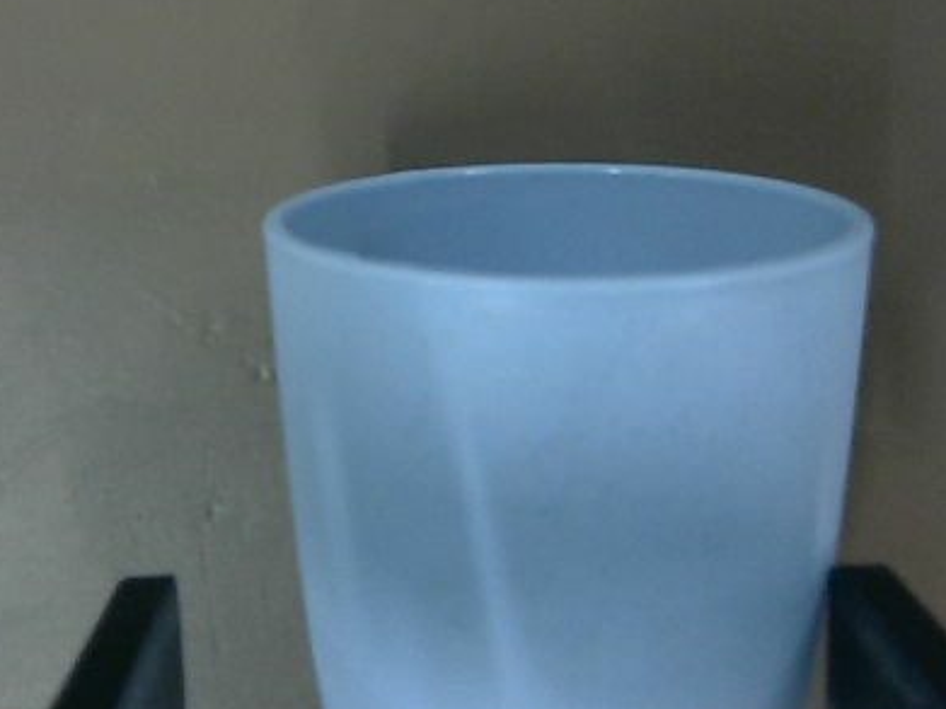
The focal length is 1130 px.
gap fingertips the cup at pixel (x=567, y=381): 51 millimeters
